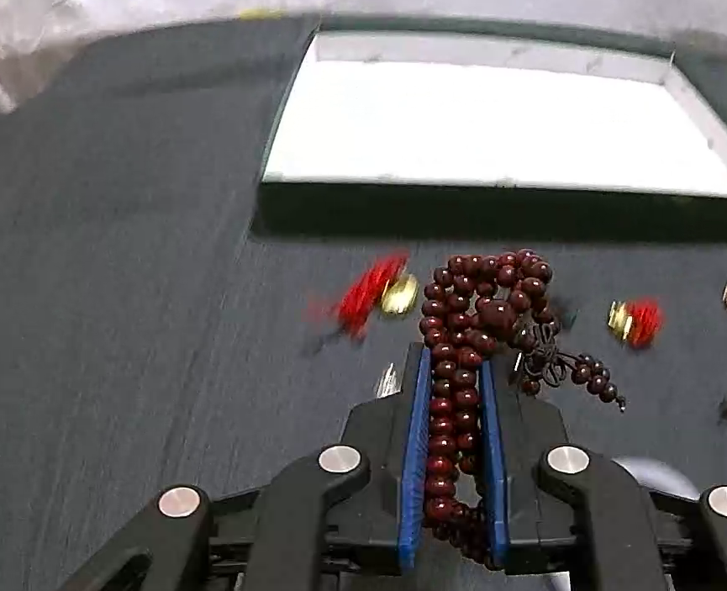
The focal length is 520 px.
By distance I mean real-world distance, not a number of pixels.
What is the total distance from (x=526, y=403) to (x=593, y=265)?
7.87 inches

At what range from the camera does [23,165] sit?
0.335 meters

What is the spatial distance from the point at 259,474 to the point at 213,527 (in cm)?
13.5

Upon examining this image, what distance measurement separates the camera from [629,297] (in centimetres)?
24.7

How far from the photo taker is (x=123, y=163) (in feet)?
1.084

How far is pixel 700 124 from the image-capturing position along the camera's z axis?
0.343 m

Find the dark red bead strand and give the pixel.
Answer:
(486, 300)

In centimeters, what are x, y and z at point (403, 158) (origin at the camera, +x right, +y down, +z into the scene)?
(2.5, -8.7, 32.3)

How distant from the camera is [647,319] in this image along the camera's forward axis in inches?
8.78

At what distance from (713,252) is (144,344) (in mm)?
325

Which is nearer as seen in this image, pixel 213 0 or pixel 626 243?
pixel 626 243

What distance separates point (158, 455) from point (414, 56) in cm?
35.9

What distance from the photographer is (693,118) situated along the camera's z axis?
35.0 cm

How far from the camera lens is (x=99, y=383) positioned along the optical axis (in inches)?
8.75

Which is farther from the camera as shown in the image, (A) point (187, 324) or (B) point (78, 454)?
(A) point (187, 324)

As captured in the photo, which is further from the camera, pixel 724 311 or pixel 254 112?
pixel 254 112

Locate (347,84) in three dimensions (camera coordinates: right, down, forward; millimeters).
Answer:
(-16, -165, 387)

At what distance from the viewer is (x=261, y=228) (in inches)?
11.26
